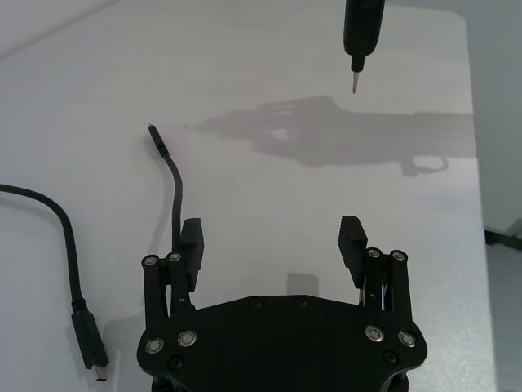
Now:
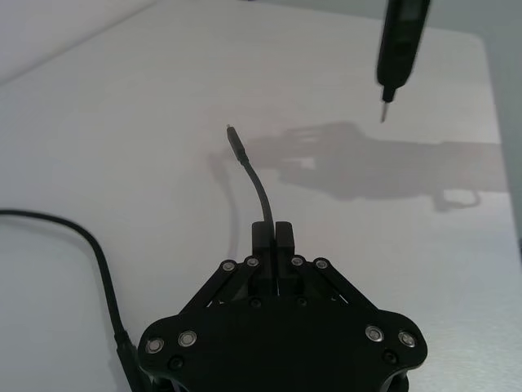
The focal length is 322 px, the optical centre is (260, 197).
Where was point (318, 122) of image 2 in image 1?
[294, 96]
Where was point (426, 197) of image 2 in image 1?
[395, 164]
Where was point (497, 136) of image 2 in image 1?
[471, 107]
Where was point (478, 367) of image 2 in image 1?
[433, 316]
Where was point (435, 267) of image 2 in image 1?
[399, 228]
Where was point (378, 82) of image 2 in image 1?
[346, 52]
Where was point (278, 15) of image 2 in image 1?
out of view
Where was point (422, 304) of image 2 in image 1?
hidden
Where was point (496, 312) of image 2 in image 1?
[454, 267]
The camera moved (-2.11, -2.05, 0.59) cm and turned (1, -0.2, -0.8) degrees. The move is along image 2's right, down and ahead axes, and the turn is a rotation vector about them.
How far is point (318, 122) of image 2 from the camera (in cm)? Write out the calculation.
Same point in image 1: (294, 96)
Lens distortion: small
With the camera's turn undone = (294, 96) rotated by (-1, 0.2, 0.8) degrees = (296, 103)
Parallax in x = 296 - 318 = -22 px
Pixels from centre = 296 - 260 = 36 px
Depth = (focal length * move right - pixels from centre * move ahead) / parallax = (322 * (-2.11) - 36 * 0.59) / (-22) = (-679.42 - 21.24) / (-22) = -700.66 / (-22) = 31.8 cm
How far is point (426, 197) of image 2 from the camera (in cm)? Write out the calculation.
Same point in image 1: (395, 164)
Lens distortion: small
With the camera's turn undone = (395, 164) rotated by (-1, 0.2, 0.8) degrees = (397, 172)
Parallax in x = 397 - 426 = -29 px
Pixels from centre = 397 - 260 = 137 px
Depth = (focal length * move right - pixels from centre * move ahead) / parallax = (322 * (-2.11) - 137 * 0.59) / (-29) = (-679.42 - 80.83) / (-29) = -760.25 / (-29) = 26.2 cm
